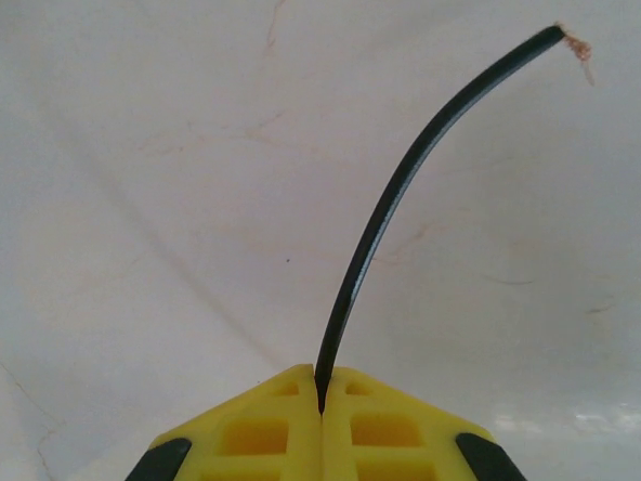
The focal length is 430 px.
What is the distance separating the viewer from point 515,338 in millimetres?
104

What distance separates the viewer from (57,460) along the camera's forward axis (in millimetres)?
194

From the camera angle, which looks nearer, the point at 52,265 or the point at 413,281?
the point at 413,281

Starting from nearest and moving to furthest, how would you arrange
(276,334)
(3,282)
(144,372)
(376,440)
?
1. (376,440)
2. (276,334)
3. (144,372)
4. (3,282)

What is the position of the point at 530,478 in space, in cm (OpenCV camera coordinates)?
(5.3, 6.0, 10.9)

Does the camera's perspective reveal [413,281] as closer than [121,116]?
Yes

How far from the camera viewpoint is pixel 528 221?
0.10 metres

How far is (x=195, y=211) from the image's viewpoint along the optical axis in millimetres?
136

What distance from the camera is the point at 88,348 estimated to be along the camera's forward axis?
17.0 centimetres

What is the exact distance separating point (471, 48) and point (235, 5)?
0.215ft

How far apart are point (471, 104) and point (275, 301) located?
3.02 inches

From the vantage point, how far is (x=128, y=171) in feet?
0.47

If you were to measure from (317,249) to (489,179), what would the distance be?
4.9cm

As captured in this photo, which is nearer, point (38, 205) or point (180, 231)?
point (180, 231)

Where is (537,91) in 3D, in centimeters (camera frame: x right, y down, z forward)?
(4.7, -3.3, 9.2)

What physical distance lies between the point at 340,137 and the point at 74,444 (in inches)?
7.09

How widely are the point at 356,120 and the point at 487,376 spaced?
0.07 metres

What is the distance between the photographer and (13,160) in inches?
6.60

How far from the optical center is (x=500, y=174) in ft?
0.32

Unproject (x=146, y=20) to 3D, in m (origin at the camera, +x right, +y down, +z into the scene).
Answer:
(-0.054, -0.068, 0.129)

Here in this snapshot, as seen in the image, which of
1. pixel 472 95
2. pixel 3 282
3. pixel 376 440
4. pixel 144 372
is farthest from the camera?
pixel 3 282

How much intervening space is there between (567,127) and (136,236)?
0.13m

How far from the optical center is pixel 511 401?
10.7 cm
